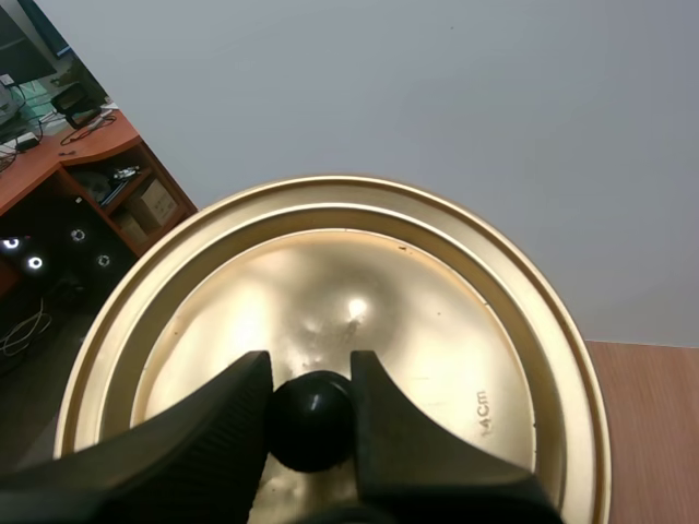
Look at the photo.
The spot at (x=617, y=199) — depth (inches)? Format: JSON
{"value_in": 14.0}
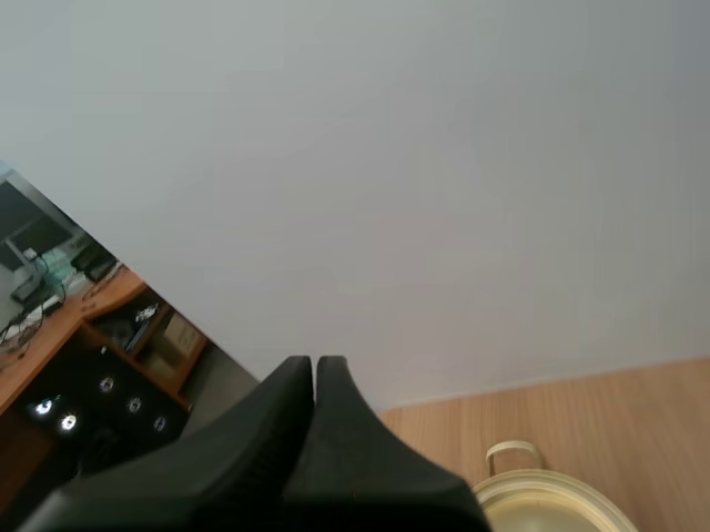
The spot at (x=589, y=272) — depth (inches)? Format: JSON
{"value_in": 15.9}
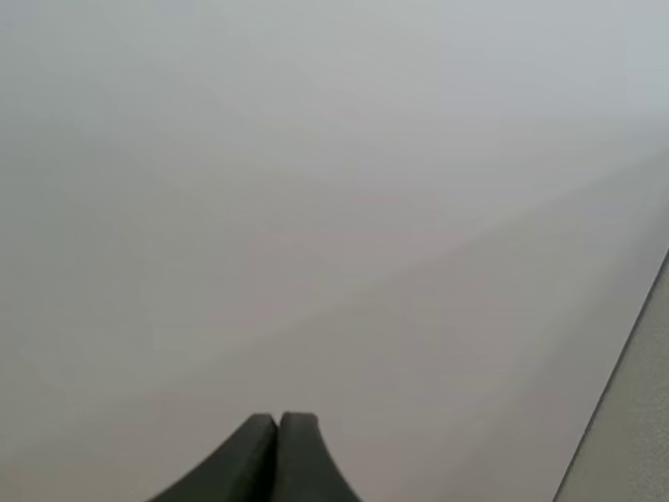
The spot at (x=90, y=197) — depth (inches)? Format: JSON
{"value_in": 18.0}
